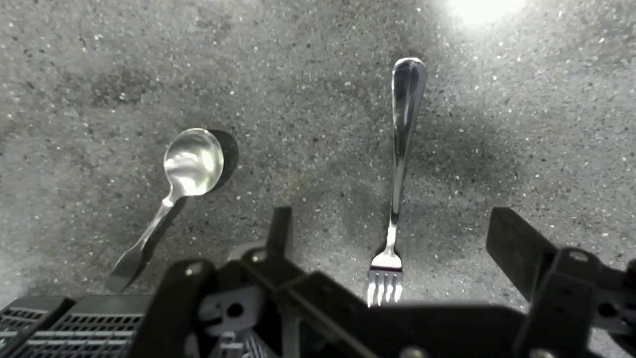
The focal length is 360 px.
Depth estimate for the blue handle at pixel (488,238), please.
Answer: can't see any blue handle
